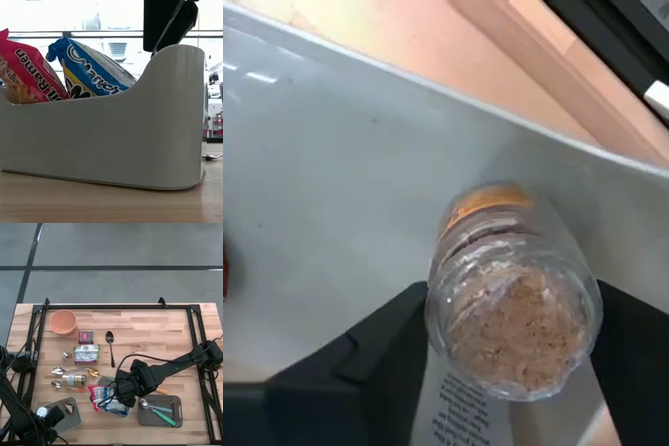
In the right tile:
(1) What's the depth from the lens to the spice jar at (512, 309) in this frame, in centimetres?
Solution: 8.1 centimetres
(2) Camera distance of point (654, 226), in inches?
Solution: 5.6 inches
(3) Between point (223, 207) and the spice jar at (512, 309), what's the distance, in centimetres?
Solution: 11.7 centimetres
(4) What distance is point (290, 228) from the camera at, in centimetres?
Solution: 15.0 centimetres
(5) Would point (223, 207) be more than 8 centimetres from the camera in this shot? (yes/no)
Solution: yes
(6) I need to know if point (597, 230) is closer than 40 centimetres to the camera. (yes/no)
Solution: yes
